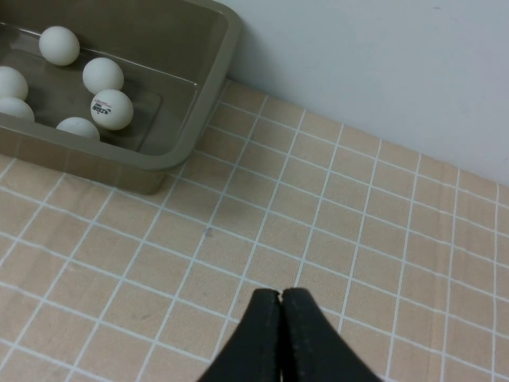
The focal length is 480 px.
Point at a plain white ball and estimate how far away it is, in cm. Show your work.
Pixel: (5, 83)
Edges: (4, 66), (5, 97)
Apparent size = √((5 − 4)² + (97 − 66)²) = 31 px
True size ≈ 3.1 cm
Depth = focal length × true size / apparent size = 480 × 3.1 / 31 = 48.0 cm
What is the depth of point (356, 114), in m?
0.553
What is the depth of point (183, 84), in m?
0.541
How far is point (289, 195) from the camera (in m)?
0.493
